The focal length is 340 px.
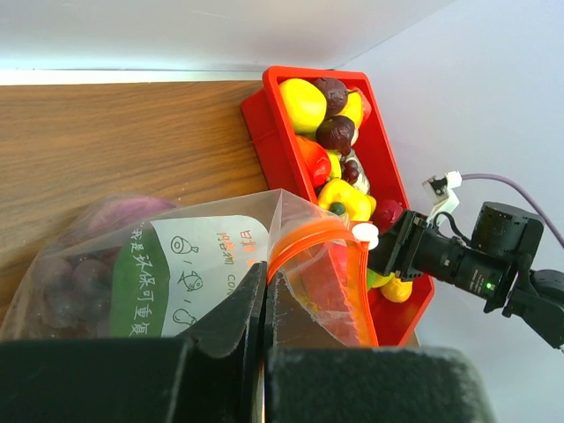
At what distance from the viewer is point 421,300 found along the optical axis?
621 mm

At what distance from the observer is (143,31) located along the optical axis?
0.326 m

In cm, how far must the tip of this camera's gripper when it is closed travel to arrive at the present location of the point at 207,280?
3.6

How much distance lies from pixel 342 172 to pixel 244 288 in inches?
17.32

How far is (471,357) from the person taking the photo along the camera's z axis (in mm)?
759

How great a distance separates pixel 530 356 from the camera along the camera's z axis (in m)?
0.688

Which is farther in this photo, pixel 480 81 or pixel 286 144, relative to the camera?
pixel 480 81

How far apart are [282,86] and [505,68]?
404 millimetres

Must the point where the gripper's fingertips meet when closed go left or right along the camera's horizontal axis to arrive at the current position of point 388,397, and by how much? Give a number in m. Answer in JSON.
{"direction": "right", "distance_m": 0.017}

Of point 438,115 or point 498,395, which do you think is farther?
point 498,395

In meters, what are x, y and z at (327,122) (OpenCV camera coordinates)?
(0.052, -0.120, 0.451)

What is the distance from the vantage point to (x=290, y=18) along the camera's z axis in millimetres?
417

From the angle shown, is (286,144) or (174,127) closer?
(174,127)

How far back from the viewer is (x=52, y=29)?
10.83 inches

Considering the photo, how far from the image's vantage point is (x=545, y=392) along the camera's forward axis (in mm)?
694

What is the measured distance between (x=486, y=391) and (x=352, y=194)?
2.141 feet

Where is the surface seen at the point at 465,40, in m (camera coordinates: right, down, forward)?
(0.308, -0.300, 0.588)

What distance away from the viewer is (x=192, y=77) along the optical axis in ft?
1.429

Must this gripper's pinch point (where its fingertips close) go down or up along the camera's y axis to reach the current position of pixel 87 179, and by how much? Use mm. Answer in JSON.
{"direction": "up", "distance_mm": 56}

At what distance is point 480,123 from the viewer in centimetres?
61.3

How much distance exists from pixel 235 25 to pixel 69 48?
172mm

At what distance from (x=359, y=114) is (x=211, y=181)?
0.264 metres

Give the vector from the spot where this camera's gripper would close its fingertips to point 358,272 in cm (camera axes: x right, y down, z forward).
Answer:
(4.3, 0.5, 2.2)

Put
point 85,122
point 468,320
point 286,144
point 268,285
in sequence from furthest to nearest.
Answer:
point 468,320 > point 286,144 > point 85,122 > point 268,285

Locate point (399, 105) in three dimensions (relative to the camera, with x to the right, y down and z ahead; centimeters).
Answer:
(22.3, -21.7, 68.2)

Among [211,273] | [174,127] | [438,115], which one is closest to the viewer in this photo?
[211,273]
